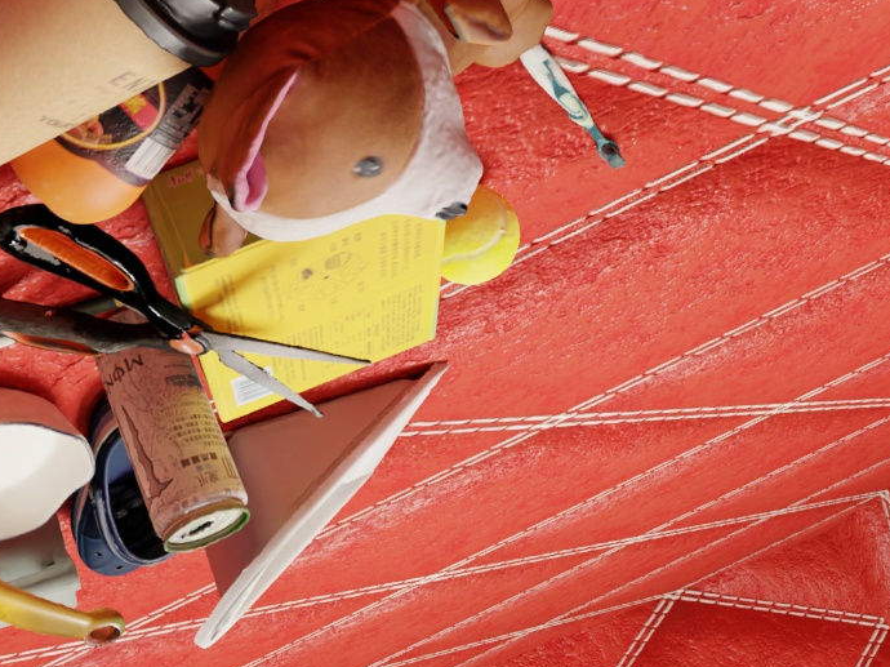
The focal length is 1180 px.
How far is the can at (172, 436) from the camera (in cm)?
72.6
